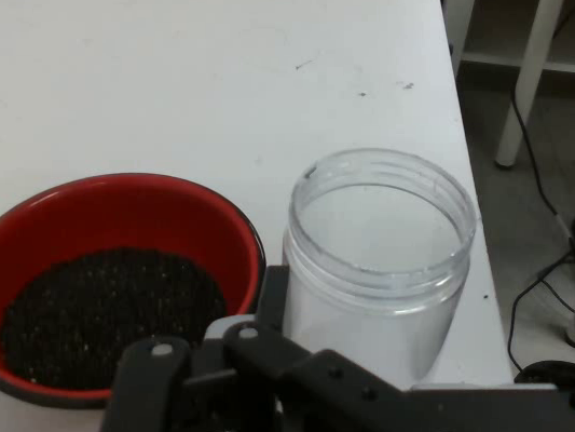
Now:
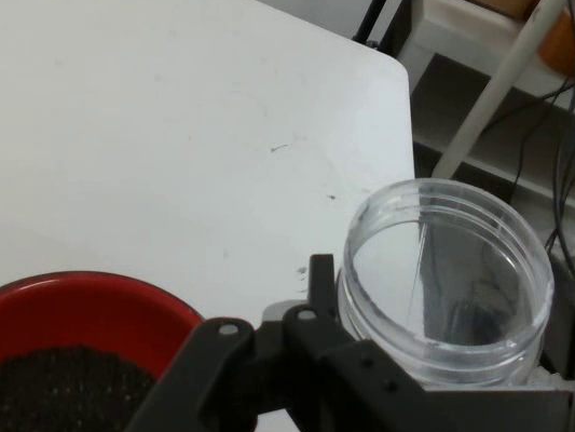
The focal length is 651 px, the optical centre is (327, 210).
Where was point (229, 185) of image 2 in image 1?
[256, 105]
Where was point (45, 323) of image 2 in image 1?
[81, 228]
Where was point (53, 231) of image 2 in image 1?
[96, 170]
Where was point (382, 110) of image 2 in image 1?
[410, 11]
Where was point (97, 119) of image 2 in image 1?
[127, 77]
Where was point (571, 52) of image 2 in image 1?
out of view
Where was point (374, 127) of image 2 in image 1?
[403, 27]
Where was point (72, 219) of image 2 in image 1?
[112, 158]
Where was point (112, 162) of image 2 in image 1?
[144, 107]
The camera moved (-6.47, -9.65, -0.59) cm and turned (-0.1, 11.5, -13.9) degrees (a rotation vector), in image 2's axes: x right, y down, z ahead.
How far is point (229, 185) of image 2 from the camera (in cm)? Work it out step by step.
Match in image 1: (256, 105)
Lens distortion: small
Without the rotation = (256, 105) rotated by (0.1, -11.5, 13.9) degrees = (149, 69)
Shift in y = 69 - 185 = -116 px
Pixels from centre = 69 - 210 = -141 px
Depth = (focal length × move down - pixels from centre × move ahead) / shift = (651 × (-9.65) - (-141) × (-0.59)) / (-116) = (-6282.15 - 83.19) / (-116) = -6365.34 / (-116) = 54.9 cm
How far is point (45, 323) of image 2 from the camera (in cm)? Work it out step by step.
Match in image 1: (81, 228)
Lens distortion: small
Without the rotation = (81, 228) rotated by (0.1, -11.5, 13.9) degrees = (-78, 146)
Shift in y = 146 - 323 = -177 px
Pixels from centre = 146 - 210 = -64 px
Depth = (focal length × move down - pixels from centre × move ahead) / shift = (651 × (-9.65) - (-64) × (-0.59)) / (-177) = (-6282.15 - 37.76) / (-177) = -6319.91 / (-177) = 35.7 cm
